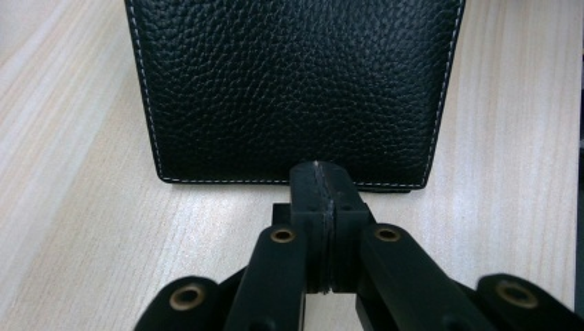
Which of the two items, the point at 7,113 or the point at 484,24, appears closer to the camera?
the point at 7,113

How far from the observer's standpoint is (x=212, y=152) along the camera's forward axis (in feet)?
0.359

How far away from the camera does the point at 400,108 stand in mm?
96

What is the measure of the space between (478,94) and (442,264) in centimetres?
7.7

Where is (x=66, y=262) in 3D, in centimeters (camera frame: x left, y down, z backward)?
(8.1, 3.5, -10.7)

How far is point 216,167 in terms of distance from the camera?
4.38 inches

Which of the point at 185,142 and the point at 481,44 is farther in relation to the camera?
the point at 481,44

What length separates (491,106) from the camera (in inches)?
5.17

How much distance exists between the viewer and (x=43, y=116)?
124 mm

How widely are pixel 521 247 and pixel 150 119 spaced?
0.142 m

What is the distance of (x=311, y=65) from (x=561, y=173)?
11.4 centimetres

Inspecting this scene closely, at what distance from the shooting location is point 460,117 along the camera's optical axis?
0.129 m

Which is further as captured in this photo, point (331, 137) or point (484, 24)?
point (484, 24)

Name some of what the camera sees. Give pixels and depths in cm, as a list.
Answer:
- wallet (296,90): 9.4 cm

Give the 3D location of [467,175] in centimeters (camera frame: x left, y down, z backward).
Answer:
(-7.1, 0.4, -12.1)

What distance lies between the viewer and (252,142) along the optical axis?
0.342 feet

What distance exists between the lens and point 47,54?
13.3cm

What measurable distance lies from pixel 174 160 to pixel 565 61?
18.1cm
